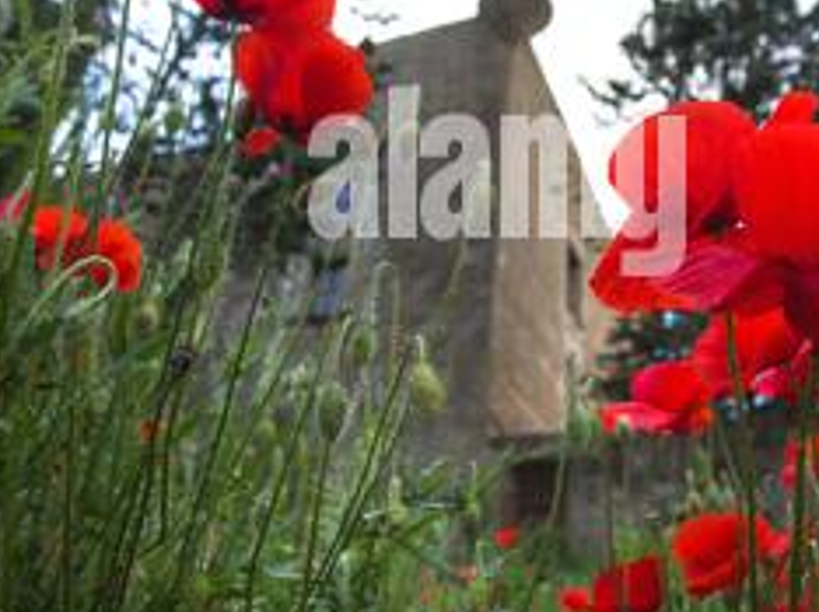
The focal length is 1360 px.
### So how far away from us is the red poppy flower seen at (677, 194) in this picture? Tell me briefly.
The camera sees the red poppy flower seen at (677, 194) at a depth of 30.9 cm.

